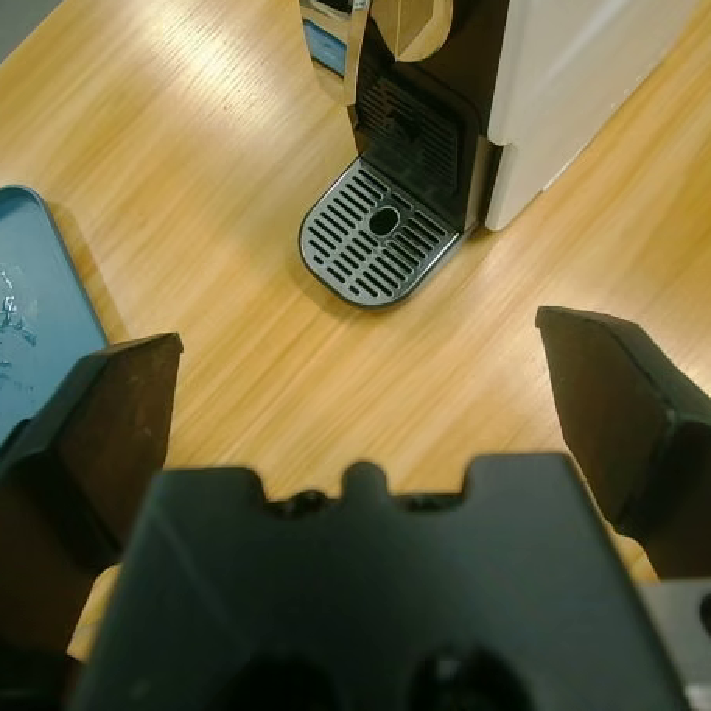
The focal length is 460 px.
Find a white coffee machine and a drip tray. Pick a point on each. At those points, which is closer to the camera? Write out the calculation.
White coffee machine: pixel (476, 73), depth ≈ 16.0 cm
Drip tray: pixel (372, 240), depth ≈ 27.9 cm
Comparison: 16.0 < 27.9
Closer: white coffee machine
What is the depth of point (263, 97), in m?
0.339
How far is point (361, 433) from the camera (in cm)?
28.4
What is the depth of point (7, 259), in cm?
34.4
